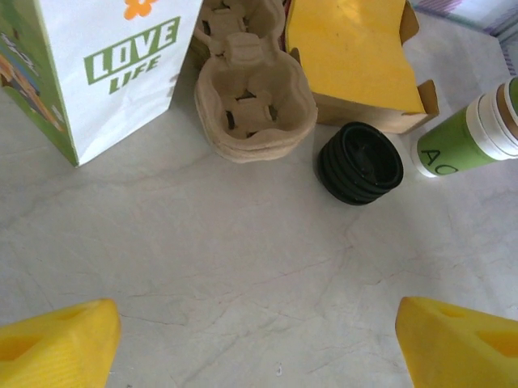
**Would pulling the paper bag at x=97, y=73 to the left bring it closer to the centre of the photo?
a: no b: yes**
a

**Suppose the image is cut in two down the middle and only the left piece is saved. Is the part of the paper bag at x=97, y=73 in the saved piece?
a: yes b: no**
a

